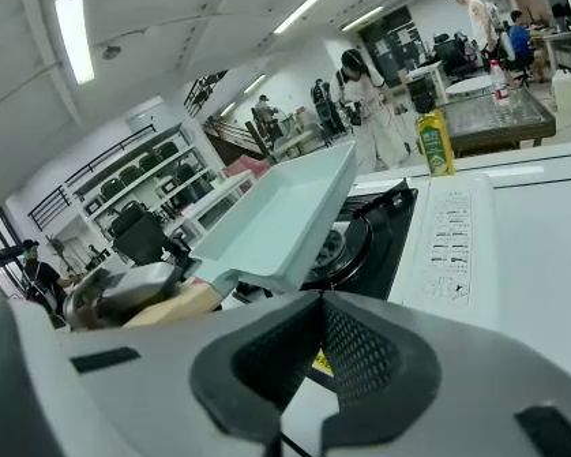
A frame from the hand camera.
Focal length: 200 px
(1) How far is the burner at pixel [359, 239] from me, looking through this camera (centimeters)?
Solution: Around 23.3 centimeters.
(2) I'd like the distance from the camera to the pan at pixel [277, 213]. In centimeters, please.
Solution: I'd estimate 30.0 centimeters.
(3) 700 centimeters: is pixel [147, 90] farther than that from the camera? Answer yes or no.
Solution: No
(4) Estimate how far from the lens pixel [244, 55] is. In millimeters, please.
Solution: Around 3730 millimeters.
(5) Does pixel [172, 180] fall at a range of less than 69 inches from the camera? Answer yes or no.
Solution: No
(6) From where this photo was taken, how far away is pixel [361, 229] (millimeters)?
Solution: I'd say 243 millimeters.
